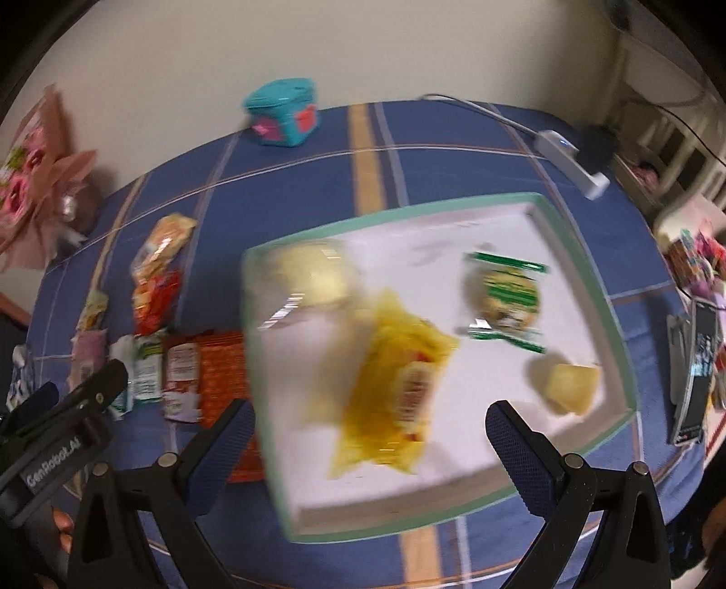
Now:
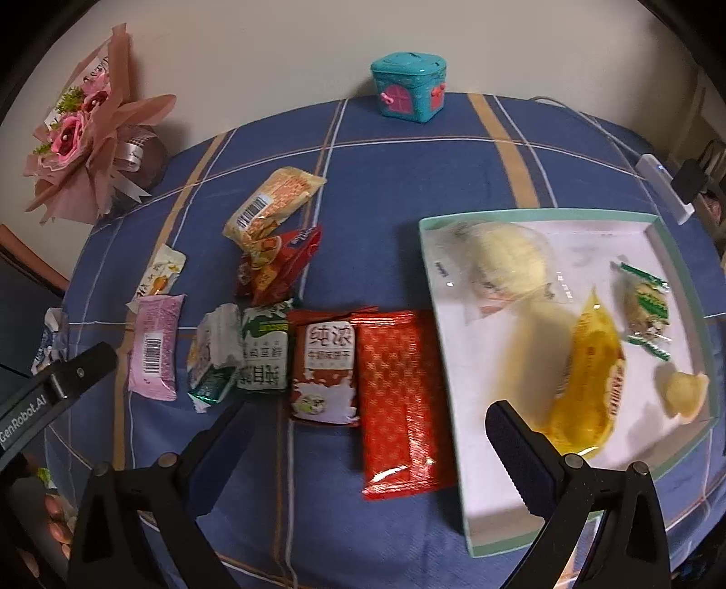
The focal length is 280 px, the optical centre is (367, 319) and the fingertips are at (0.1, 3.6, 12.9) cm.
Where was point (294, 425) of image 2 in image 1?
[171, 424]
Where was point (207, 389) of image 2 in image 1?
[119, 401]
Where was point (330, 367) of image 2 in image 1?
[184, 379]
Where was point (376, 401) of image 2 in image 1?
[211, 404]
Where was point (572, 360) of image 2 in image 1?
[364, 366]
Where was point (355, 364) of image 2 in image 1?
[199, 375]
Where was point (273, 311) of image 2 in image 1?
[152, 338]
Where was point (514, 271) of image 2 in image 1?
[298, 287]
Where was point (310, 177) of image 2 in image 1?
[184, 221]
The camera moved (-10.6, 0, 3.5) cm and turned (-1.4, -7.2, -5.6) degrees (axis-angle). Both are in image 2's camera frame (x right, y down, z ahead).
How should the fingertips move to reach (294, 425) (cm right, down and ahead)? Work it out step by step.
Match in image 1: (171, 424)
Lens distortion: too large to triangulate
Estimated depth ~ 18.4 cm
Right of the camera ~ -5.2 cm
Down from the camera ~ 7.6 cm
From the fingertips = (right, down, depth) - fingertips = (-5.2, 7.6, 18.4) - (0.1, 3.6, 12.9) = (-5.3, 4.0, 5.5) cm
Would the fingertips close on that exact spot? no
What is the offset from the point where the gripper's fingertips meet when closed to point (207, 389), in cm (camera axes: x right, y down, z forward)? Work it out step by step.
Match in image 1: (119, 401)
Lens distortion: too large to triangulate
Estimated depth ~ 17.2 cm
Right of the camera ~ -11.5 cm
Down from the camera ~ 5.0 cm
From the fingertips = (right, down, depth) - fingertips = (-11.5, 5.0, 17.2) - (0.1, 3.6, 12.9) = (-11.6, 1.4, 4.3) cm
Would the fingertips close on that exact spot? no
